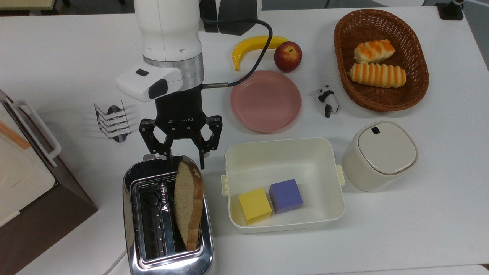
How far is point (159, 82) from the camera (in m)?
0.469
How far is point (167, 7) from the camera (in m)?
0.432
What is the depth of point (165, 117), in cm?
53.6
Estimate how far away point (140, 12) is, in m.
0.446
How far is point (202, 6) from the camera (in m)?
0.509
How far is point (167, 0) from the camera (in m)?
0.428
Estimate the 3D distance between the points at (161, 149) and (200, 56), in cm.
19.1
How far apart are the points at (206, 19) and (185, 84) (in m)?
0.111
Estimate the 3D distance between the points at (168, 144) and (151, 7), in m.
0.234
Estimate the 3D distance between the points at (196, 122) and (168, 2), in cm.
20.3
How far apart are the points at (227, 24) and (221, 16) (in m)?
0.016
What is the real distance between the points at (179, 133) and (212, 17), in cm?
19.6
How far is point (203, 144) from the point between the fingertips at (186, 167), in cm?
6.0
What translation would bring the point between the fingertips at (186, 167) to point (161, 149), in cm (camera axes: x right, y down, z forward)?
-3.8, -3.4, -3.6
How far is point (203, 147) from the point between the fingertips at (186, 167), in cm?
6.4
